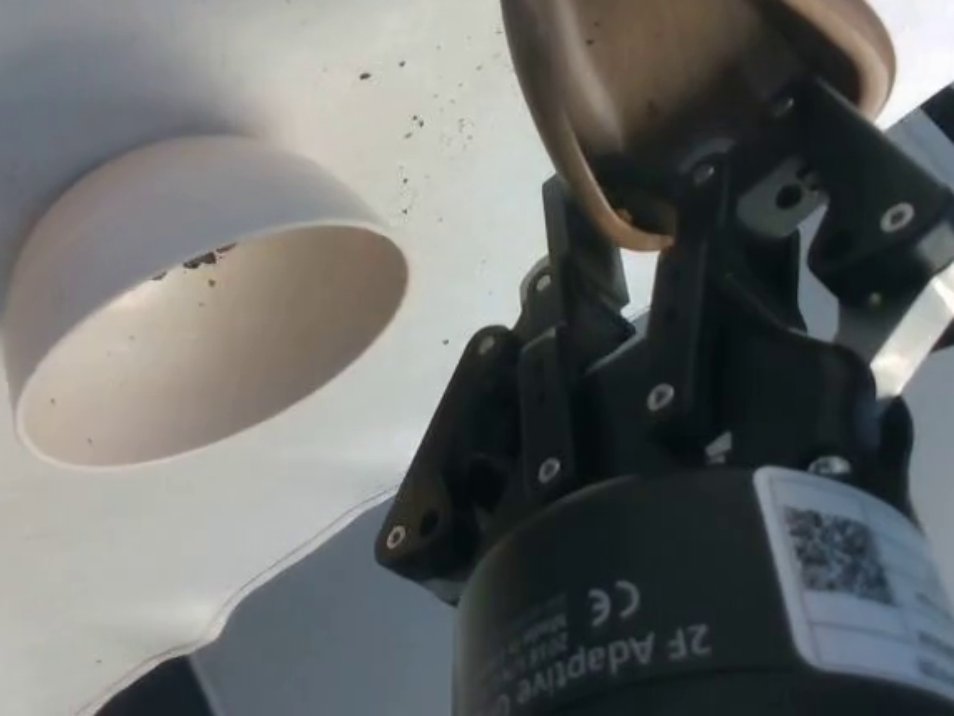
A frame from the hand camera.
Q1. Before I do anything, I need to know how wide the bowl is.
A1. approx. 10.4 centimeters

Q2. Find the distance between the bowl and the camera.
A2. approx. 34.9 centimeters

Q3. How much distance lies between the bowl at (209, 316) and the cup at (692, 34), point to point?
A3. approx. 21.0 centimeters

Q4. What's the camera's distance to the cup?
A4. approx. 19.6 centimeters

